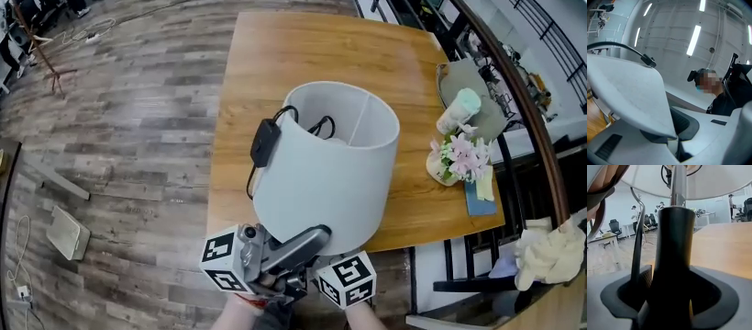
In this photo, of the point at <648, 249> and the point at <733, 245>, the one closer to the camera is the point at <733, 245>.
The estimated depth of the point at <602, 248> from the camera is 120.0 inches.
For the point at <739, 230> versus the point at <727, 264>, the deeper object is the point at <739, 230>.
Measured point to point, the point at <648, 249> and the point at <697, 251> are 91.8 inches apart.
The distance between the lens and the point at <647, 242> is 125.0 inches.
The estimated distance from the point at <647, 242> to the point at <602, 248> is 73.4 inches.
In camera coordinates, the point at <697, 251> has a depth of 15.2 inches.
